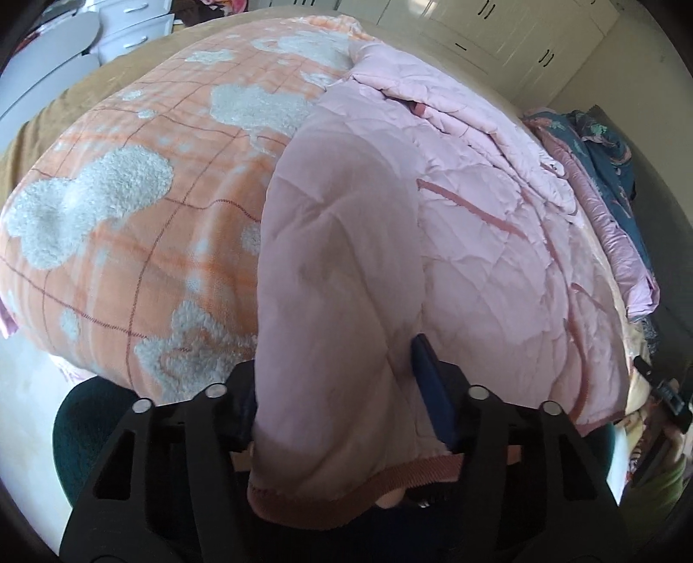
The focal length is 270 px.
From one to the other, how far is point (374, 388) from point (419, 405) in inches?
1.45

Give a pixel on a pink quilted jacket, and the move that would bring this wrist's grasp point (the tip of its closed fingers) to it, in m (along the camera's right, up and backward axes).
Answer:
(346, 238), offset (0.000, 0.050, 0.025)

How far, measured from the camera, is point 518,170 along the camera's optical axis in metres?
0.306

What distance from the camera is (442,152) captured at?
228 mm

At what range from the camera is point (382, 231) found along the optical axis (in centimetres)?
11.9

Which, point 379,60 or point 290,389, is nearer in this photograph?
point 290,389

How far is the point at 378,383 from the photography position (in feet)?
0.303

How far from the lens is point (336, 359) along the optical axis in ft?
0.272

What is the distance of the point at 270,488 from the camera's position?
6.6 cm

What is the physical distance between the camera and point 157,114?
14.9 cm

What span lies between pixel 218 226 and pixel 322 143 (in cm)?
7.6

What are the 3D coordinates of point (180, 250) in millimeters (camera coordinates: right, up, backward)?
(-82, 13, -113)

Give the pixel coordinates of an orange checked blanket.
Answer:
(151,216)

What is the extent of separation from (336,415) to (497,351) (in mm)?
109

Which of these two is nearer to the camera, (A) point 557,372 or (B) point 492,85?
(A) point 557,372

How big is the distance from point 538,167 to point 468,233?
12.64 inches

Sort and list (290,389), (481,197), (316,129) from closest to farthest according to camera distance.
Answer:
(290,389) < (316,129) < (481,197)

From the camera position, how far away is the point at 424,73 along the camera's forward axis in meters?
0.282

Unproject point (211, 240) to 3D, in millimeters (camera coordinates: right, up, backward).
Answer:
(-68, 18, -121)
